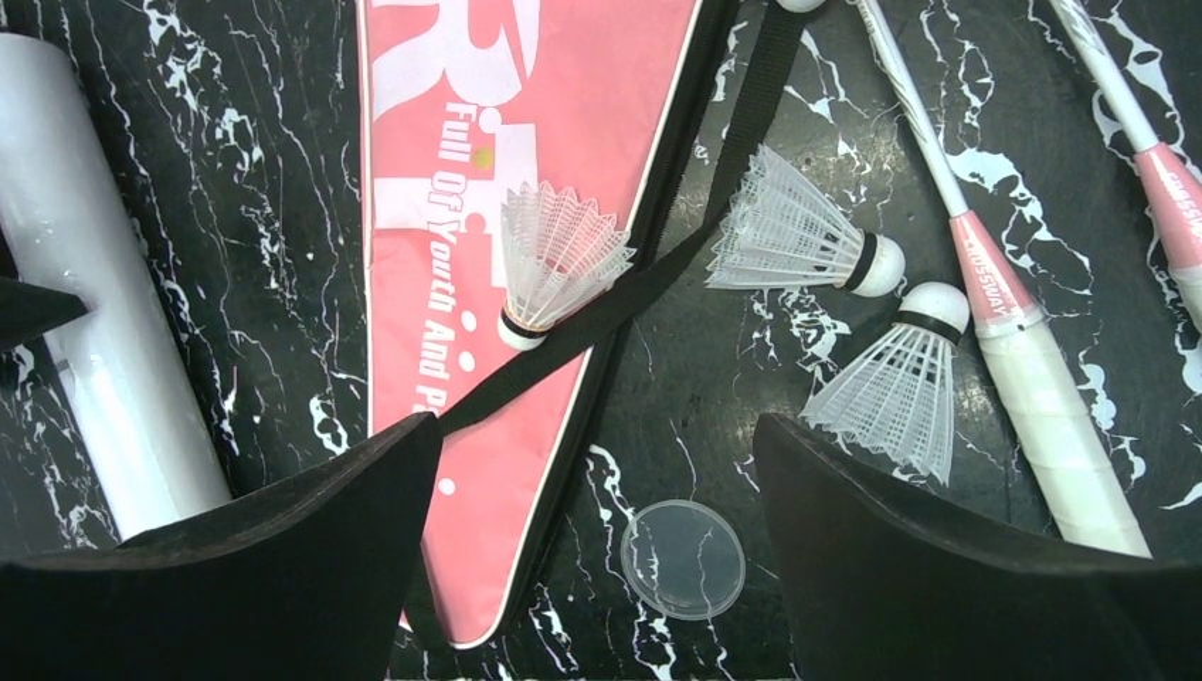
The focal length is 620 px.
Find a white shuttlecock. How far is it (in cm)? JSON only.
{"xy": [790, 244], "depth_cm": 24.4}
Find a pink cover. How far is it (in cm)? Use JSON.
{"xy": [1170, 185], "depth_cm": 21.9}
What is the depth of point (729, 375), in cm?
30.5
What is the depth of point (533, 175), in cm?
30.8
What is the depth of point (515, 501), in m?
0.34
